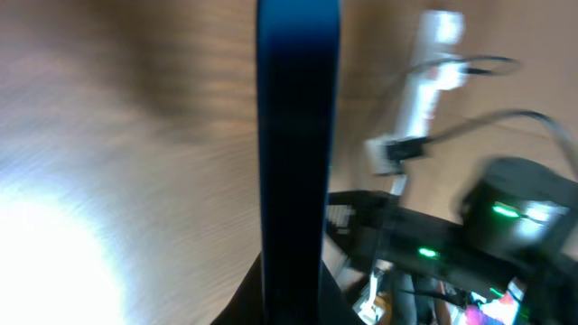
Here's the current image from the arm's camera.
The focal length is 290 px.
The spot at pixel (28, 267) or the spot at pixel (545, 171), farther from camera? the spot at pixel (545, 171)
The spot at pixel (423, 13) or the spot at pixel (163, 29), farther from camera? the spot at pixel (423, 13)
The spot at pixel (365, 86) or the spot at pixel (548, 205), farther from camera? the spot at pixel (365, 86)
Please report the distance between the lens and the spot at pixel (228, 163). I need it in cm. 24.4 cm
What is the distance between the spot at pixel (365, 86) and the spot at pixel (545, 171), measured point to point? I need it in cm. 20.4 cm
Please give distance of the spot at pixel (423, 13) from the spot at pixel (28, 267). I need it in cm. 49.8 cm
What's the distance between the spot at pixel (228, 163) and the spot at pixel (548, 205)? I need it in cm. 23.1 cm
